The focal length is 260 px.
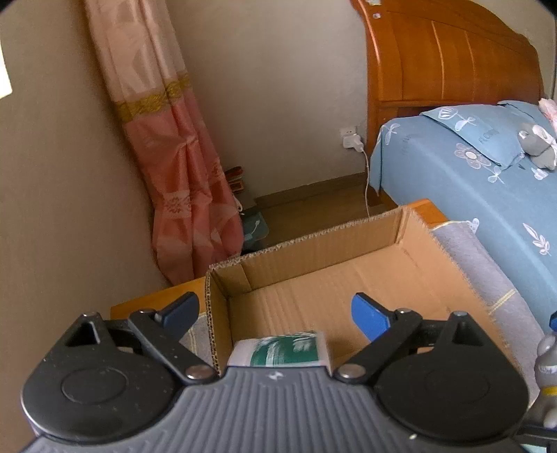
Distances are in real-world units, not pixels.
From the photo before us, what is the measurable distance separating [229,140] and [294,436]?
42.63 inches

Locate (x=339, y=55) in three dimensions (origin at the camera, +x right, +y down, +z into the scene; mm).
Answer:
(263, -730, 858)

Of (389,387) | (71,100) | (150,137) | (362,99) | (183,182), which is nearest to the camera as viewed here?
(389,387)

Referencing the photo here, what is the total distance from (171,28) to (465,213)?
3.243 ft

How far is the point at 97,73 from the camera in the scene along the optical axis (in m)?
0.470

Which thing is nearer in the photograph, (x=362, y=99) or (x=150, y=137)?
(x=150, y=137)

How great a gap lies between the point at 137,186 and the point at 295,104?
2.277ft

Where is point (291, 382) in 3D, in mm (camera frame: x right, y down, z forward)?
(4, 36, 56)

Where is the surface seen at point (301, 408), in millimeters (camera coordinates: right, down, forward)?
(6, 38, 47)

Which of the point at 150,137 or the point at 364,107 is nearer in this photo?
the point at 150,137

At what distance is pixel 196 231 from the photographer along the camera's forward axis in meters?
0.736

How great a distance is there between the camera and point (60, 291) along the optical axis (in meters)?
0.274

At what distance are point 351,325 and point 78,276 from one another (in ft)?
1.359

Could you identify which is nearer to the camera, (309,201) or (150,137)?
(150,137)

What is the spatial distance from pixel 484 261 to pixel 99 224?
69.6cm

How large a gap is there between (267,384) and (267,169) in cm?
115.3

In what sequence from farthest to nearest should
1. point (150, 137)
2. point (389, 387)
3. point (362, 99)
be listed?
point (362, 99) → point (150, 137) → point (389, 387)

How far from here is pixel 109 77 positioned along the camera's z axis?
0.463m

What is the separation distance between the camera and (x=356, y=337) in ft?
0.822

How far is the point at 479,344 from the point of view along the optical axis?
0.211 feet

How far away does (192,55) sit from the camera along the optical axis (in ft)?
2.433

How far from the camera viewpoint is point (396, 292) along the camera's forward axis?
281 mm

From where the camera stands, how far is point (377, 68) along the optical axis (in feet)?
2.541
